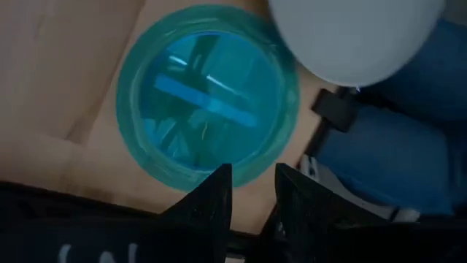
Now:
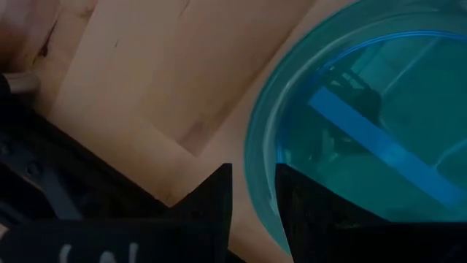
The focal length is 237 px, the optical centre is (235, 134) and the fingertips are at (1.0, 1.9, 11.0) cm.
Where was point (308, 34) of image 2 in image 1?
[140, 40]
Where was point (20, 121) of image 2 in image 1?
out of view
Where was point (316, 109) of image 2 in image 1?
[160, 89]
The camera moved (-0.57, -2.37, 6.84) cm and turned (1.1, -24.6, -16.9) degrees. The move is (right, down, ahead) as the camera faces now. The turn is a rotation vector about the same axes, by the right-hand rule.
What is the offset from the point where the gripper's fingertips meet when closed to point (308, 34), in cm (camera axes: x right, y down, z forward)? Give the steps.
In image 1: (140, 40)
Lens distortion: small
With the camera's turn undone = (140, 40) rotated by (-1.1, 24.6, 16.9) degrees = (274, 42)
Disparity in x = 274 - 308 = -34 px
Pixels from centre = 274 - 235 = 39 px
Depth = (focal length * move right - pixels from centre * move ahead) / disparity = (237 * (-0.57) - 39 * 6.84) / (-34) = (-135.09 - 266.76) / (-34) = -401.85 / (-34) = 11.8 cm
Right of the camera = (x - centre x) * depth / focal length = (308 - 235) * 11.8 / 237 = 3.6 cm
Down from the camera = (y - centre y) * depth / focal length = (34 - 134) * 11.8 / 237 = -5.0 cm
Offset = (right, down, depth) - fingertips = (3.6, -5.0, 11.8) - (1.0, 1.9, 11.0) = (2.6, -6.9, 0.8) cm
Is that point where the fingertips would close? no
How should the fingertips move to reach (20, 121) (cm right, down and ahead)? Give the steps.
In image 1: out of view, so can't triangulate
Estimated depth ≈ 14.4 cm
Right of the camera = (x - centre x) * depth / focal length = (20 - 235) * 14.4 / 237 = -13.1 cm
Down from the camera = (y - centre y) * depth / focal length = (121 - 134) * 14.4 / 237 = -0.8 cm
Offset = (right, down, depth) - fingertips = (-13.1, -0.8, 14.4) - (1.0, 1.9, 11.0) = (-14.1, -2.7, 3.4) cm
Is that point where the fingertips would close? no
